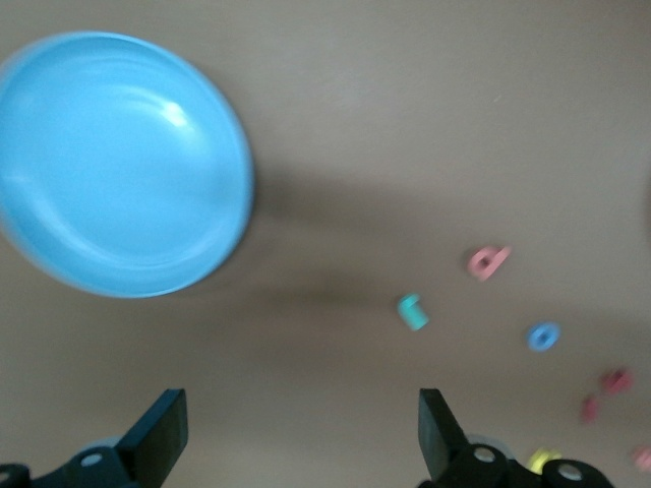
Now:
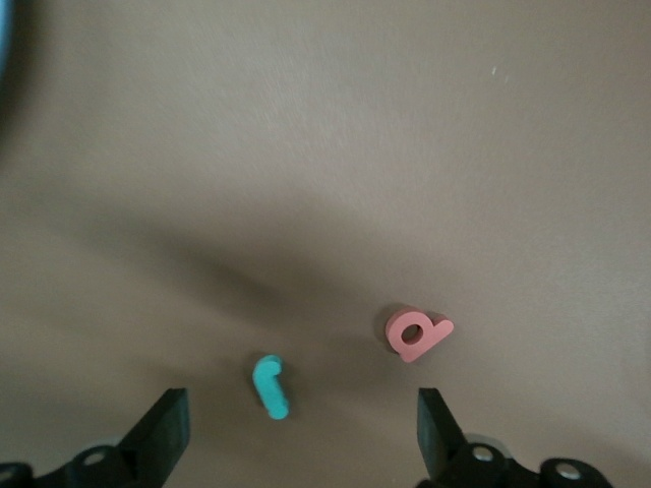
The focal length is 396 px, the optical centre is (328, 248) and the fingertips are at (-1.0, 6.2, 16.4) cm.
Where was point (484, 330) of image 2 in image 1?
[527, 250]
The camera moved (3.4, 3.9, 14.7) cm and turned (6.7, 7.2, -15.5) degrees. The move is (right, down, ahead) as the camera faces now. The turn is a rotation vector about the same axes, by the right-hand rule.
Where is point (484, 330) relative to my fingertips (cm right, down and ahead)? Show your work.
Same point in image 1: (527, 250)
Lens distortion: small
With the camera's turn undone = (527, 250) rotated by (-6.7, -7.2, 15.5) degrees = (458, 340)
Shift in x = 458 - 484 = -26 px
Pixels from centre = 458 - 328 = 130 px
Depth = (focal length · move right - pixels from centre · move ahead) / shift = (396 · 3.4 - 130 · 14.7) / (-26) = (1346.4 - 1911) / (-26) = -564.6 / (-26) = 21.7 cm
Right of the camera = (x - centre x) · depth / focal length = (484 - 328) · 21.7 / 396 = 8.5 cm
Down from the camera = (y - centre y) · depth / focal length = (330 - 248) · 21.7 / 396 = 4.5 cm
From the fingertips = (right, down, depth) - fingertips = (8.5, 4.5, 21.7) - (-1.0, 6.2, 16.4) = (9.5, -1.7, 5.3) cm
If I closed now, would that point be between the fingertips? no
